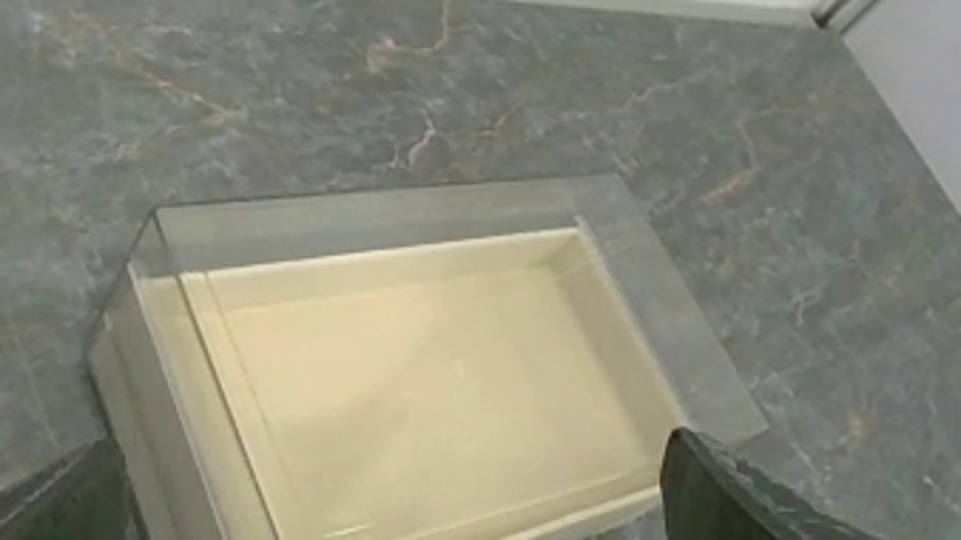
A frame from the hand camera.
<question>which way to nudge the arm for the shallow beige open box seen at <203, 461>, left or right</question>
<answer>Looks like left.</answer>
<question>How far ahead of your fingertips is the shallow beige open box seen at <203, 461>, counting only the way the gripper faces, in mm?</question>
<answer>120 mm ahead.</answer>
